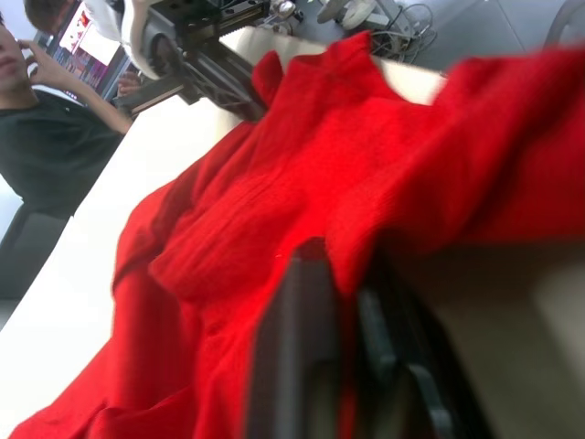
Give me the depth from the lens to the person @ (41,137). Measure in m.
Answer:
0.912 metres.
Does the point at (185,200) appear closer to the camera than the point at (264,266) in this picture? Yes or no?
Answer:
No.
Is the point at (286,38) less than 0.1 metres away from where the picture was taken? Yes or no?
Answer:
No.
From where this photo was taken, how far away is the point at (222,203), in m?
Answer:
0.167 metres.
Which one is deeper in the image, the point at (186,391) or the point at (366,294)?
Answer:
The point at (186,391).
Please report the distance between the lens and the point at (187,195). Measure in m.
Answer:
0.218 metres.
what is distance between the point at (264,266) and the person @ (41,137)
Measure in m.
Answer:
1.031 metres.
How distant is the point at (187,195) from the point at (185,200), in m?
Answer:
0.004 metres.
